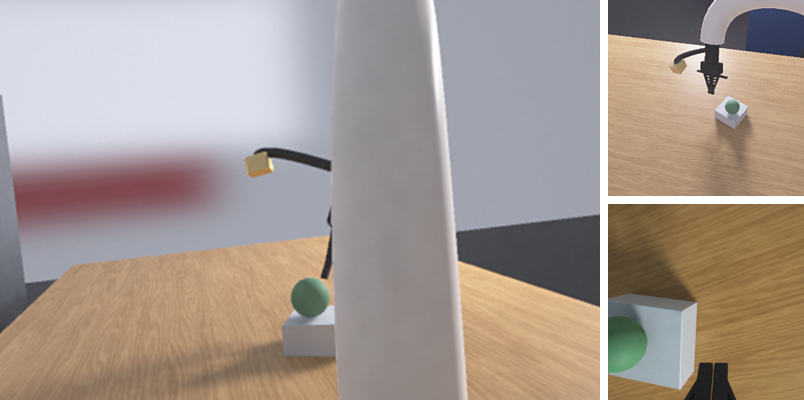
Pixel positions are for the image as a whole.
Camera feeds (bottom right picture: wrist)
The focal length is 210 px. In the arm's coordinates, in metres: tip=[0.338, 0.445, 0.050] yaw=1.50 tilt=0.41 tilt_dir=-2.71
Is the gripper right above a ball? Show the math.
Ball: pixel (615, 344)
Where the gripper would land: (730, 336)
Gap right in the image ≈ -0.065 m
Gap up in the image ≈ 0.015 m (as if seen from straight overhead; perspective puts the point's pixel below the landing spot)
Image right, in the arm's axes = (cos(yaw), sin(yaw)) = (cos(1.50), sin(1.50)) = (0.071, 0.997)
Image up, in the arm's axes = (-sin(yaw), cos(yaw)) = (-0.997, 0.071)
Move = gap right · image right + gap up · image up = -0.065 · (0.071, 0.997) + 0.015 · (-0.997, 0.071) = (-0.020, -0.064) m
Goal = tip + move = (0.338, 0.445) + (-0.020, -0.064) = (0.318, 0.381) m
Distance to move = √((-0.020)² + (-0.064)²) = 0.067 m
Lined up (within 0.02 m)? 0.067 ≥ 0.02, so no
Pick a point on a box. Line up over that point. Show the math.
Box: pixel (663, 336)
Where the gripper would land: (730, 336)
Gap right in the image ≈ -0.051 m
Gap up in the image ≈ 0.008 m
Image right, in the arm's axes = (cos(yaw), sin(yaw)) = (cos(1.50), sin(1.50)) = (0.071, 0.997)
Image up, in the arm's axes = (-sin(yaw), cos(yaw)) = (-0.997, 0.071)
Move = gap right · image right + gap up · image up = -0.051 · (0.071, 0.997) + 0.008 · (-0.997, 0.071) = (-0.012, -0.050) m
Goal = tip + move = (0.338, 0.445) + (-0.012, -0.050) = (0.326, 0.395) m
Distance to move = √((-0.012)² + (-0.050)²) = 0.051 m
Already lined up (within 0.02 m)? 0.051 ≥ 0.02, so no
